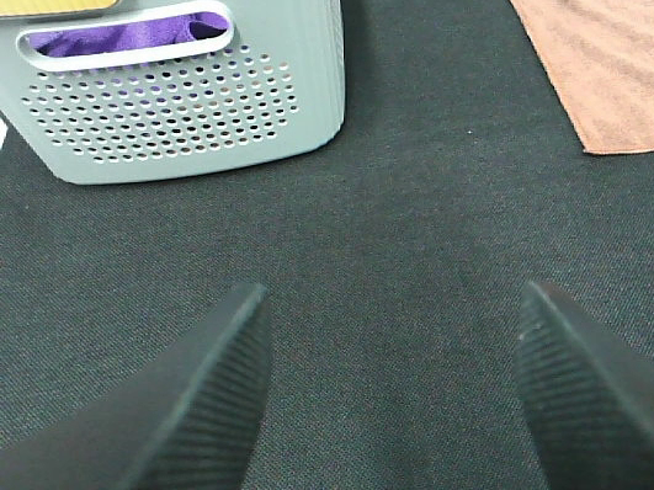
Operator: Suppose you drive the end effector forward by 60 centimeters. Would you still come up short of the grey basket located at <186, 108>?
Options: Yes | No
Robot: No
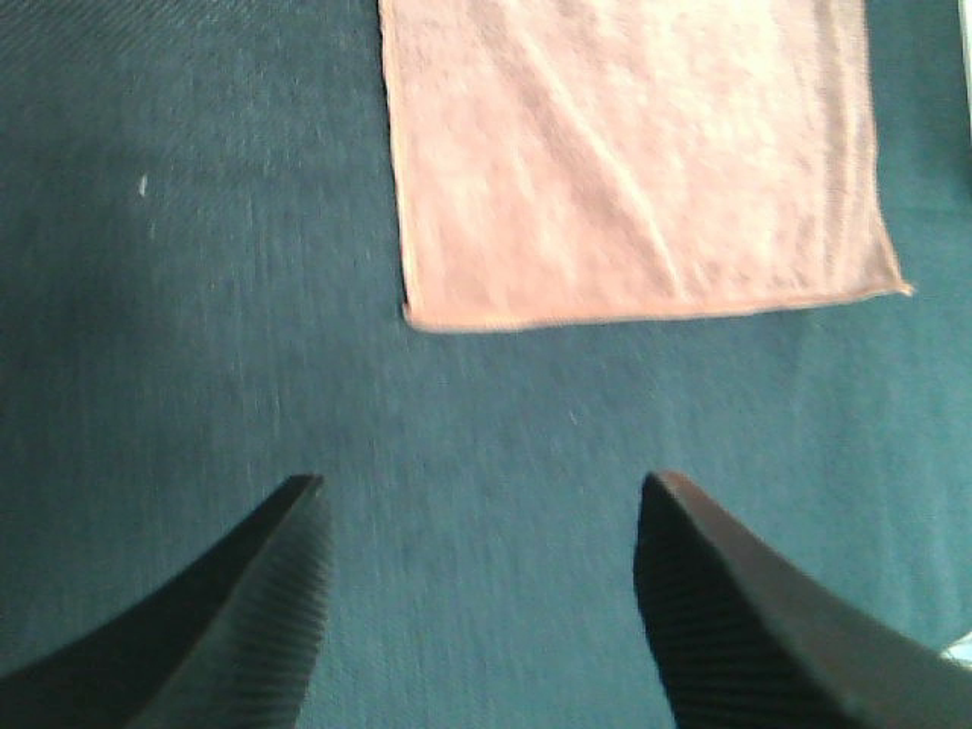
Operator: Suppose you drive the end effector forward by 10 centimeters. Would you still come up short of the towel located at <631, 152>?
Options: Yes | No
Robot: Yes
